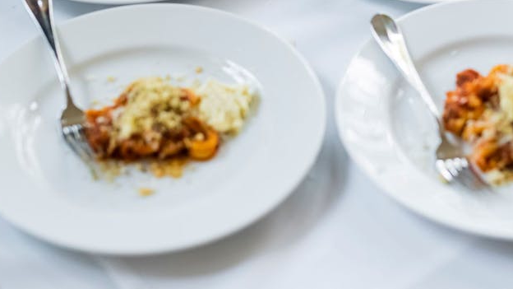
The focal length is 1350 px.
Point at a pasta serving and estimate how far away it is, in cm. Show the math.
Position in the image: (168, 122)
Edges: (86, 134), (250, 109)
Span in pixels = √((250 - 86)² + (134 - 109)²) = 166 px
Real span ≈ 11.2 cm
Distance from the camera = focal length × real span / span in pixels = 1350 × 11.2 / 166 = 91.1 cm
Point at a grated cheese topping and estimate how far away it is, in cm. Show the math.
Position in the image: (177, 106)
Edges: (115, 111), (253, 101)
Span in pixels = √((253 - 115)² + (111 - 101)²) = 138 px
Real span ≈ 9.4 cm
Distance from the camera = focal length × real span / span in pixels = 1350 × 9.4 / 138 = 92.0 cm
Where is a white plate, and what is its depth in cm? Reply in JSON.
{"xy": [102, 72], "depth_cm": 97.3}
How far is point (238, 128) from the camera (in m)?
0.919
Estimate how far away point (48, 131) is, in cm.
92.3
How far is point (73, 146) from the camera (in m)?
0.909
